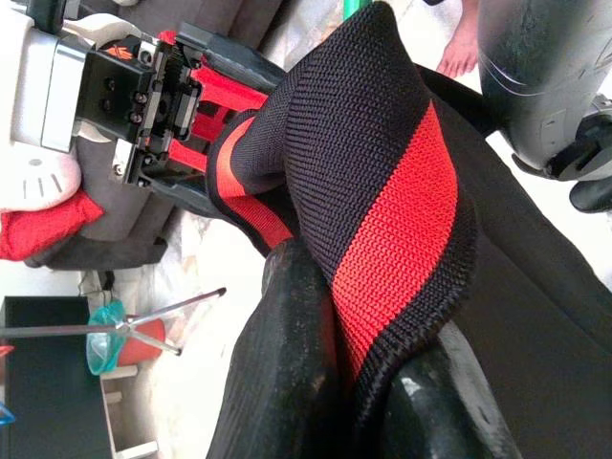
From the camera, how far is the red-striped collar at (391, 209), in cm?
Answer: 6.0 centimeters or so.
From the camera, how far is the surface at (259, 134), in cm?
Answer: 9.2 centimeters or so.
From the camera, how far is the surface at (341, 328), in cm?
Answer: 6.2 centimeters or so.
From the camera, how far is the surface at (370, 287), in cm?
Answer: 5.9 centimeters or so.
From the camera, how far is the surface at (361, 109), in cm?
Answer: 6.3 centimeters or so.
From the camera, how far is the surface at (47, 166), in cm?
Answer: 122.3 centimeters or so.
